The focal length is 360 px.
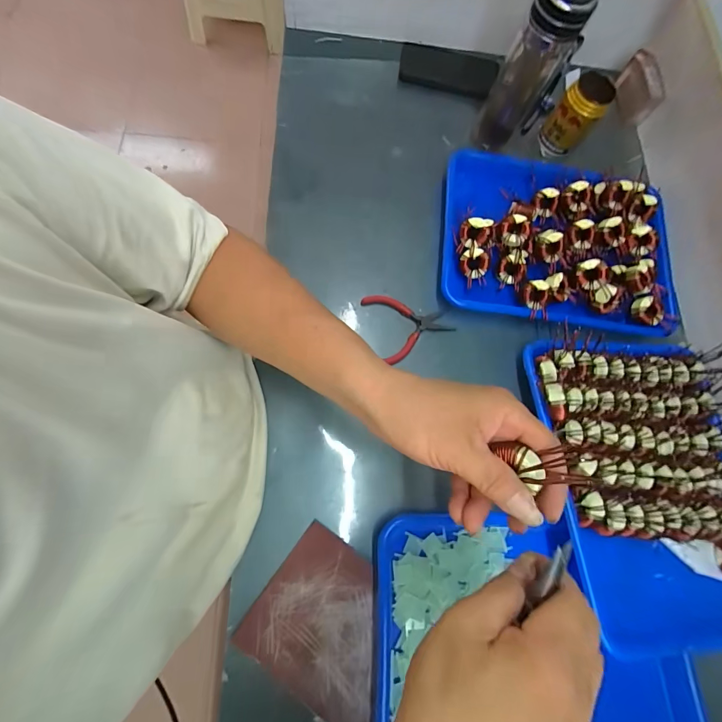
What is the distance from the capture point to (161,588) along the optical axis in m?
0.290

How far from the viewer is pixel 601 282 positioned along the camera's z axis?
1.578 feet

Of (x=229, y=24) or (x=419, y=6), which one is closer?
(x=419, y=6)

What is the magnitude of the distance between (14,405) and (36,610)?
0.119 m

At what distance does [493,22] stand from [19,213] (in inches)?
29.13

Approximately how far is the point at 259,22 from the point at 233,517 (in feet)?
6.855

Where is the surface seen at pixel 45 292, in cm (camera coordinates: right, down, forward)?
(-16.5, -3.6, 18.8)

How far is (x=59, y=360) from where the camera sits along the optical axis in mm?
201

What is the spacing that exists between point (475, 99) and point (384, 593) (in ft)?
2.394

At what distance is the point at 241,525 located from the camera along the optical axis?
37.0 centimetres

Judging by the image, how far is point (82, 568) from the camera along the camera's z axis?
0.236 metres

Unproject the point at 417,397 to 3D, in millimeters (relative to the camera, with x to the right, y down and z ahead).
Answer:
(38, 25, 248)

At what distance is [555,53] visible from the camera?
1.420ft

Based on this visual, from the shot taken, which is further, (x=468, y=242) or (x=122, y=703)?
(x=468, y=242)

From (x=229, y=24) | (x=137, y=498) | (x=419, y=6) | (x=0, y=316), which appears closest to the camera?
(x=0, y=316)

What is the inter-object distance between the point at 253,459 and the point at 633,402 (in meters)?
0.454

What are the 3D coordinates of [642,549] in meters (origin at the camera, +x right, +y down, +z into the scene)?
(0.315, 0.211, 0.409)

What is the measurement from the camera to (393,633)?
1.230 ft

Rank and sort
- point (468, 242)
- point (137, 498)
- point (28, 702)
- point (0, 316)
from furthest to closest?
point (468, 242), point (137, 498), point (28, 702), point (0, 316)

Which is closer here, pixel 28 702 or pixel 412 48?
pixel 28 702

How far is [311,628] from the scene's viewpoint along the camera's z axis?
1.245 feet

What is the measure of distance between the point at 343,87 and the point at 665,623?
0.836 meters

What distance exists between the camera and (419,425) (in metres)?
0.241
